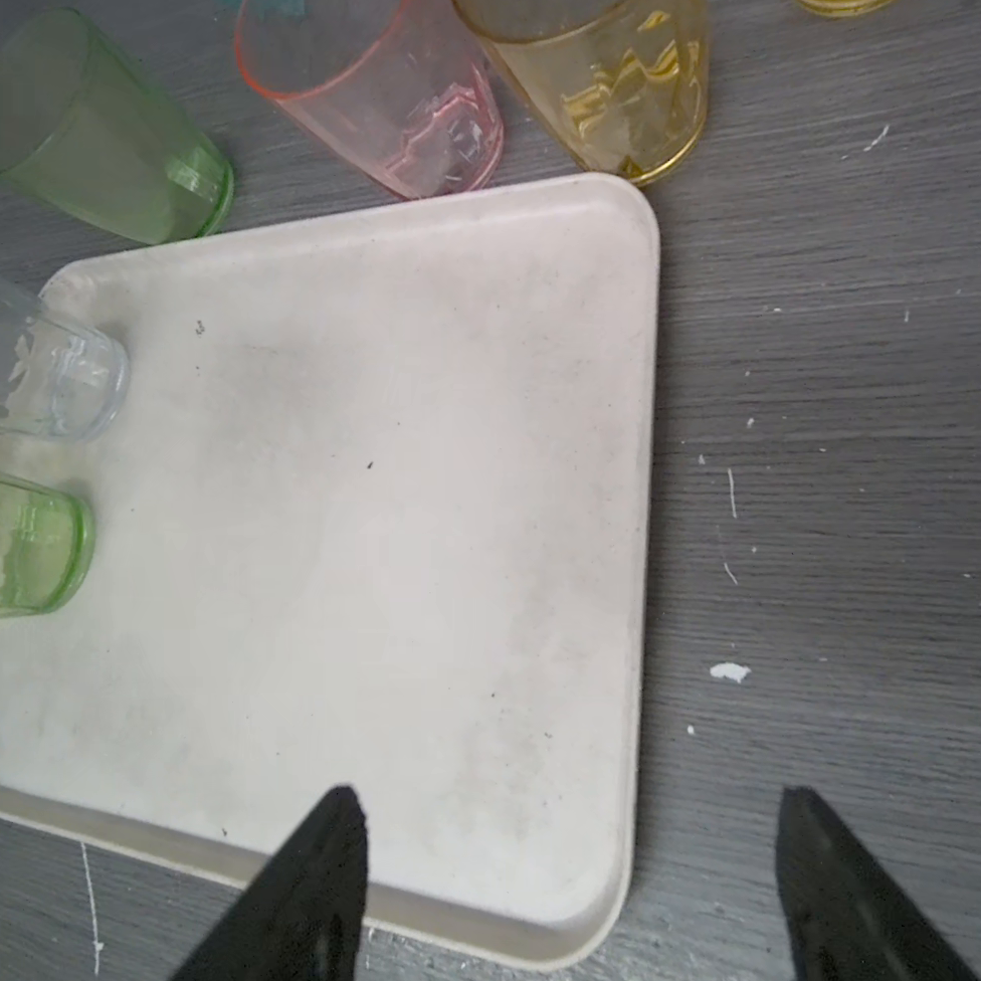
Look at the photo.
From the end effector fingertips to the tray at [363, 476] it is twenty-two centimetres.
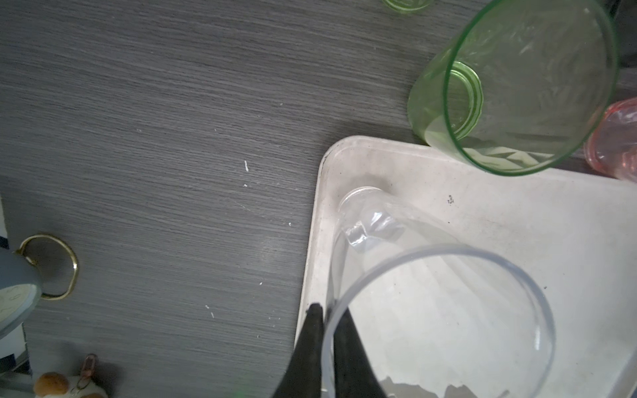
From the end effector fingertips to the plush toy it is thirty-six centimetres.
